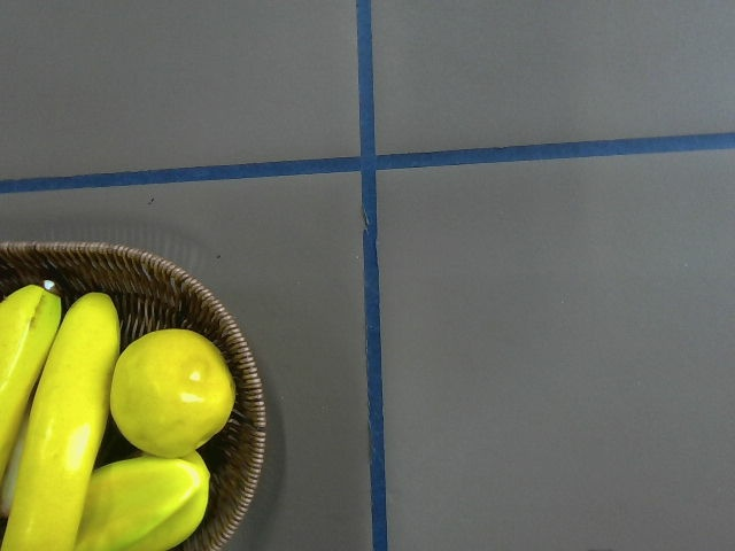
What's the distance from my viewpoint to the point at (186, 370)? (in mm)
315 millimetres
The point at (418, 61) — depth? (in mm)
362 millimetres
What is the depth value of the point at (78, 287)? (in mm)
375 millimetres
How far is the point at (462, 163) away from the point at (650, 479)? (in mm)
242 millimetres
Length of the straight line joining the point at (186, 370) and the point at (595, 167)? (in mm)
289 millimetres
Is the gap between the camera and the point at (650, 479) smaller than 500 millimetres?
yep
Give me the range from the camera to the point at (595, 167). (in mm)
349 millimetres
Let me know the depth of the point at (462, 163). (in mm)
360 millimetres
